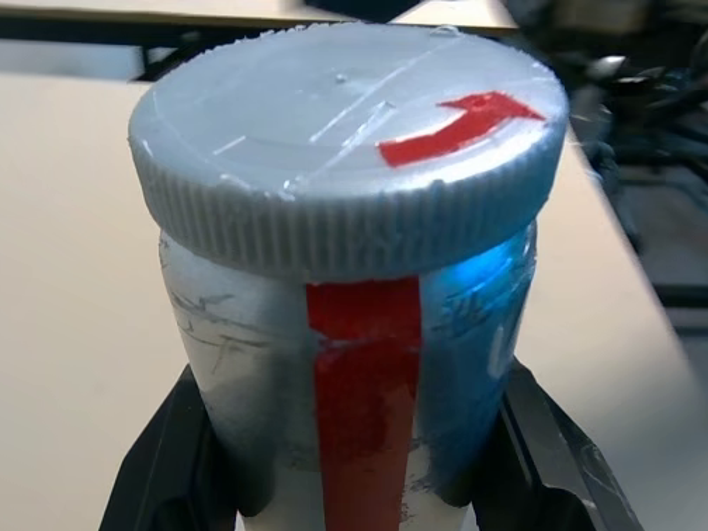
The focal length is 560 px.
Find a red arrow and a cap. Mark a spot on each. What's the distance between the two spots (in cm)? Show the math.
Red arrow: at (489, 108), depth ≈ 6.2 cm
Cap: at (344, 151), depth ≈ 5.8 cm
Gap across the image ≈ 1.8 cm
Depth gap = 6.2 - 5.8 = 0.4 cm
Total distance = √(gap across the image² + depth gap²) = √(1.8² + 0.4²) = 1.8 cm
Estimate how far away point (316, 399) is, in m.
0.071
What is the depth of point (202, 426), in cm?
9.0
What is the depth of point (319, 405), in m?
0.072
